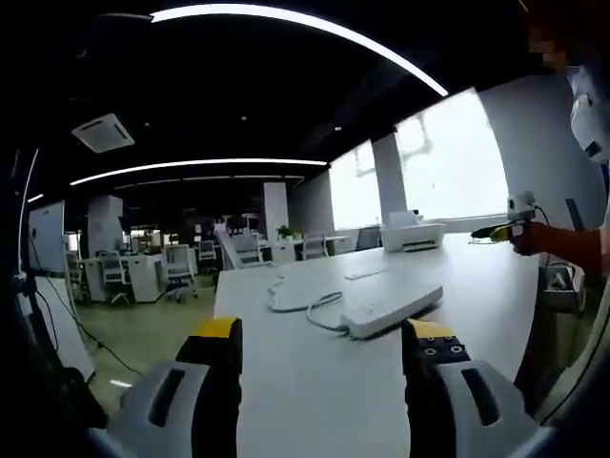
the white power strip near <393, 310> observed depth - 0.30 m
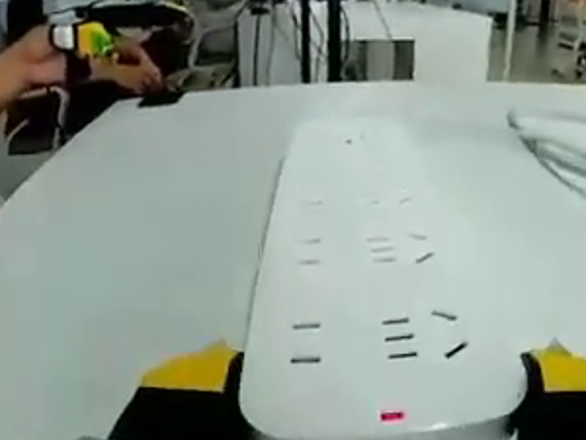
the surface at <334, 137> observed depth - 0.23 m
